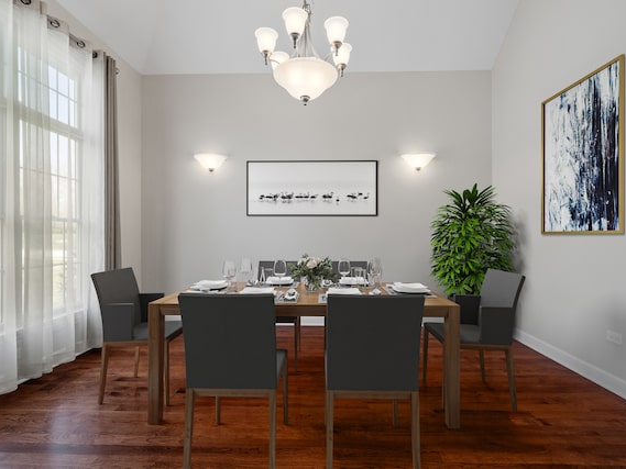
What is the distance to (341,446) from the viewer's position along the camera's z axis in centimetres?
192

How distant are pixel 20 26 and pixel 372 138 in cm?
329

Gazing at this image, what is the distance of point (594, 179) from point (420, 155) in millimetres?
1733

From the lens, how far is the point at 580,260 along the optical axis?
9.58ft

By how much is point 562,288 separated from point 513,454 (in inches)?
72.4

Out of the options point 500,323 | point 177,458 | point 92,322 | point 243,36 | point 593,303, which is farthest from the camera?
point 243,36

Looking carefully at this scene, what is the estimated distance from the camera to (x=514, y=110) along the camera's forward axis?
3.82m

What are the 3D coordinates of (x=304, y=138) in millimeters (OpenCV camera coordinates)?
(-105, -1143, 4293)

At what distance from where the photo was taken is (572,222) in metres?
2.98

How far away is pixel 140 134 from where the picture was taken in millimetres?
4334

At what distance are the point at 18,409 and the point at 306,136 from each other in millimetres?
3521

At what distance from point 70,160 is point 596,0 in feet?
14.6

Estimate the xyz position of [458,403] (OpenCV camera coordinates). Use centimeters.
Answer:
(84, 98, 209)

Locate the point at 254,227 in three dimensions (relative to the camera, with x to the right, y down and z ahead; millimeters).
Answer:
(-700, -81, 4328)

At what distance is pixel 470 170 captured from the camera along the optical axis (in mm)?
4261

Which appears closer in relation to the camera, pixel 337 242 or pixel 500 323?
pixel 500 323

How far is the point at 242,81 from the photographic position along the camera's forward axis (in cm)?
430

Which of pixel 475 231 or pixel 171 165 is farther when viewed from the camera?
pixel 171 165

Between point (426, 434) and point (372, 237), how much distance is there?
250 cm

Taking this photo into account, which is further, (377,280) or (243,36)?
(243,36)

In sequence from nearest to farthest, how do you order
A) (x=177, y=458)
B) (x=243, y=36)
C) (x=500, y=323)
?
1. (x=177, y=458)
2. (x=500, y=323)
3. (x=243, y=36)

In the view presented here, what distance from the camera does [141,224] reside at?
4.35 metres

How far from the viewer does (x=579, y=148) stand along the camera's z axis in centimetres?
292
